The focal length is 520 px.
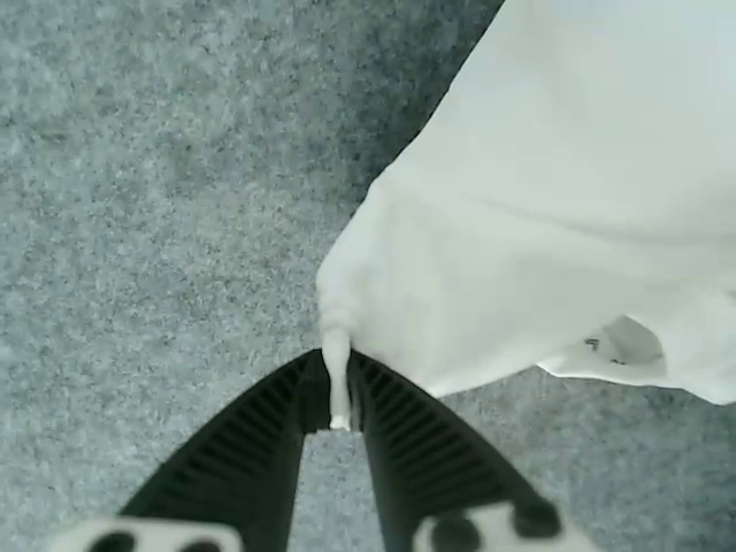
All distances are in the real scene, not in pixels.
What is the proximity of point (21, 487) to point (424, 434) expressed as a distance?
0.192 m

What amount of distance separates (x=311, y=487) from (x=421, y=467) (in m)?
0.120

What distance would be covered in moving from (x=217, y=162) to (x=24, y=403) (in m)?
0.121

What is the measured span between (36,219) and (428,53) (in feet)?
0.445

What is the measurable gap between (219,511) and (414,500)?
31 mm

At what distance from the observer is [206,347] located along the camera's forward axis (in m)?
0.182

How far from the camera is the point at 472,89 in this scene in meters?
0.147

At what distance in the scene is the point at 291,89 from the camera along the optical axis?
15.3cm

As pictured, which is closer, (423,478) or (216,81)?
(423,478)

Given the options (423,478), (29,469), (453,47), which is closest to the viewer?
(423,478)

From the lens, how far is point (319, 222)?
0.165 m

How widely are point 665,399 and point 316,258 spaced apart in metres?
0.127

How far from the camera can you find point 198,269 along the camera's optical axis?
17.3 cm

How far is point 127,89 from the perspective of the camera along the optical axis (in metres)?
0.157

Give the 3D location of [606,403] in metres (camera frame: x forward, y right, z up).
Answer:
(0.178, 0.082, -0.043)

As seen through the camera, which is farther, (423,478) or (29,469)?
(29,469)

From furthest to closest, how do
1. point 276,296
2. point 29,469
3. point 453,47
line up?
point 29,469 > point 276,296 > point 453,47

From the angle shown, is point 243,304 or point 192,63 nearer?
point 192,63

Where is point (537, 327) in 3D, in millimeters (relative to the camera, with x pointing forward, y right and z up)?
(162, 53, -16)

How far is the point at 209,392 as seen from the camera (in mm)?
188

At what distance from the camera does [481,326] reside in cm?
16.2

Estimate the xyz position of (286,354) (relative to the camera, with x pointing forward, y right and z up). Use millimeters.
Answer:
(180, -27, -27)

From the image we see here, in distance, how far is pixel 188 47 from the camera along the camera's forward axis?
15.2 centimetres
